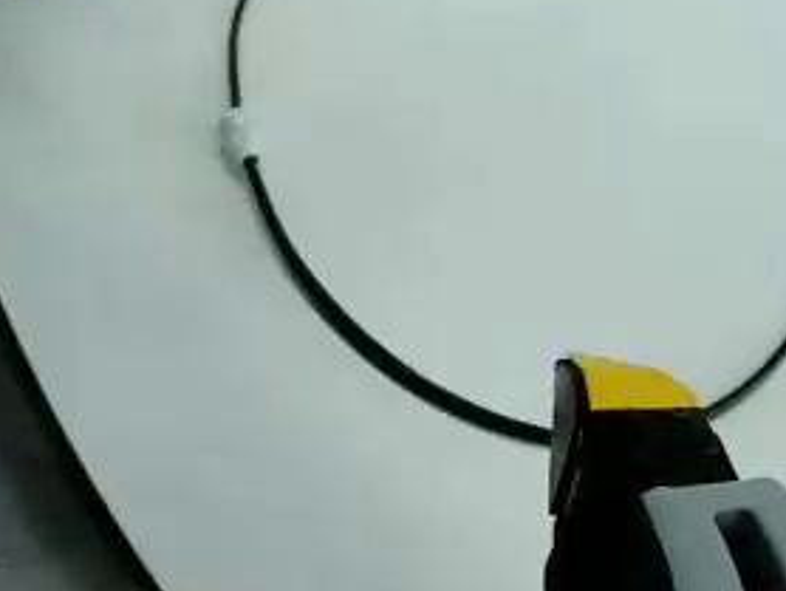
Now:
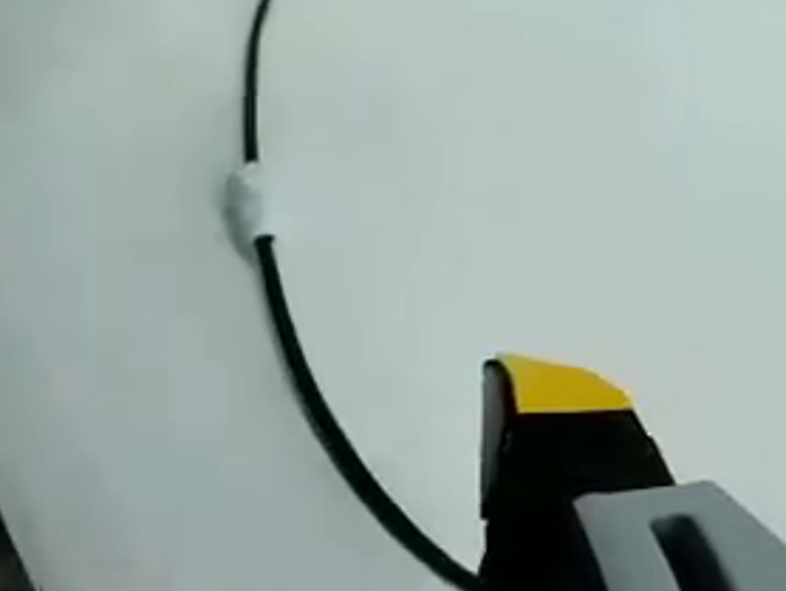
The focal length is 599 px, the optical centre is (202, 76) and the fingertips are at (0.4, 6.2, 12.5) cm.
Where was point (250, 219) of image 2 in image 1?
[238, 146]
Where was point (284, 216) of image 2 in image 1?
[264, 143]
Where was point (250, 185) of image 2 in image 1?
[235, 122]
